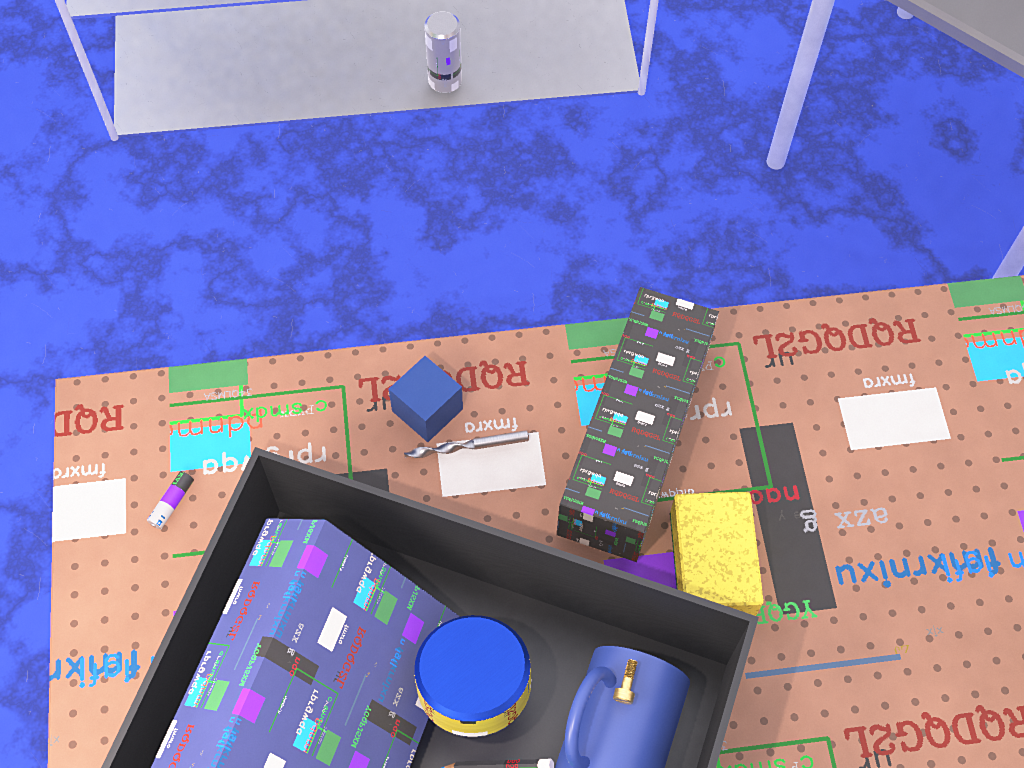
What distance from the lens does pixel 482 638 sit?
1.04 meters

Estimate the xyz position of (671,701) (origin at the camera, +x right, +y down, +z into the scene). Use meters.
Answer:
(0.119, 0.236, 1.052)

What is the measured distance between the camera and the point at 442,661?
1.03 m

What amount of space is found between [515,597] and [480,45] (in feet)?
4.31

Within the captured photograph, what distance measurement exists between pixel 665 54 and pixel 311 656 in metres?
1.51

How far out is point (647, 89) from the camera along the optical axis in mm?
2227

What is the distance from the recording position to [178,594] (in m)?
1.16

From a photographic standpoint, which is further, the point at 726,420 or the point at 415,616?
the point at 726,420

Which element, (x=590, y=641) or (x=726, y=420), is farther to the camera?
(x=726, y=420)

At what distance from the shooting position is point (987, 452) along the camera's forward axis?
4.001 feet

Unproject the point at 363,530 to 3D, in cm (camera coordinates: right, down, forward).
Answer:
(-12.1, 12.0, 115.3)

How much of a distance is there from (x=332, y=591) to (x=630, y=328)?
0.35m

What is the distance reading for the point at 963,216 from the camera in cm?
212.4

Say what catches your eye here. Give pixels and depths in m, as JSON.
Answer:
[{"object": "mug", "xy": [620, 724], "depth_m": 1.032}, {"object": "can", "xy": [473, 675], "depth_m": 1.024}]

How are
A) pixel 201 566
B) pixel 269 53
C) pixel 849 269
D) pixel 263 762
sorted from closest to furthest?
pixel 263 762
pixel 201 566
pixel 849 269
pixel 269 53

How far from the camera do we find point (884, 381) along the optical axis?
1.25m

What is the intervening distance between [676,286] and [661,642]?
3.277 ft

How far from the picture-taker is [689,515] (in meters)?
1.15
